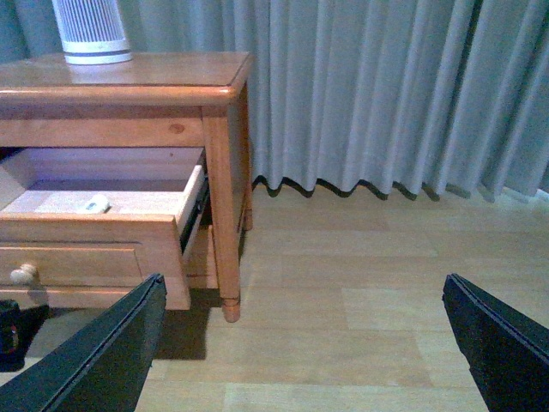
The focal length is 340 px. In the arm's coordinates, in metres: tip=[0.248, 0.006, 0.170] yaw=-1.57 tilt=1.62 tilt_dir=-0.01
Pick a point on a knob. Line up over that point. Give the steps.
Knob: at (26, 275)
Going straight down, the gripper lands: below the image
Error right in the image ≈ -0.301 m
Error up in the image ≈ 0.234 m
Image right, in the arm's axes = (cos(yaw), sin(yaw)) = (cos(-1.57), sin(-1.57)) = (0.001, -1.000)
Image up, in the arm's axes = (-sin(yaw), cos(yaw)) = (1.000, 0.001)
Move = error right * image right + error up * image up = -0.301 * (0.001, -1.000) + 0.234 * (1.000, 0.001) = (0.234, 0.301) m
Target = tip + move = (0.248, 0.006) + (0.234, 0.301) = (0.482, 0.307) m
Distance to move = sqrt(0.234^2 + 0.301^2) = 0.381 m
Lined up already (within 0.02 m)? 0.381 >= 0.02, so no
